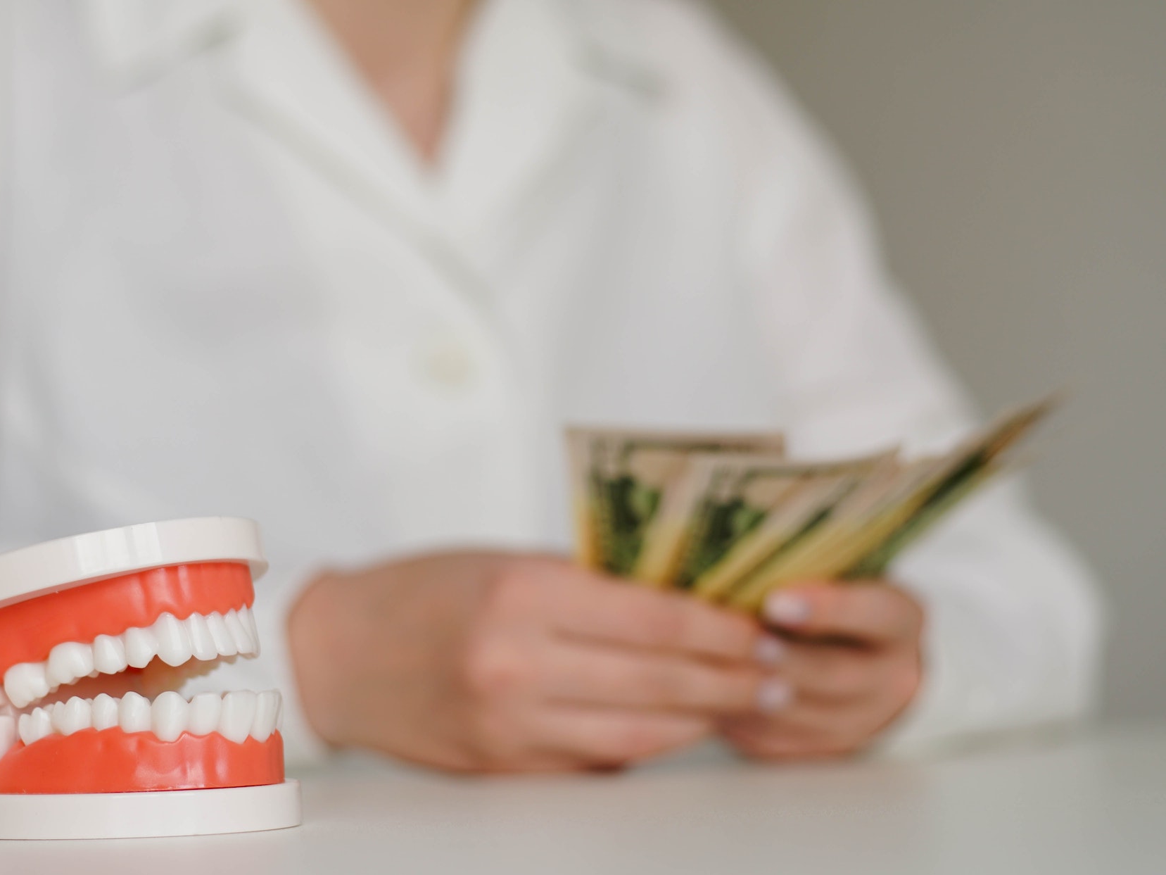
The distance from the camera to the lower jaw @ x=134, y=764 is fourteen inches.
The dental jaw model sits fifteen inches from the camera.
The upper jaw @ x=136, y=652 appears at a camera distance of fourteen inches.
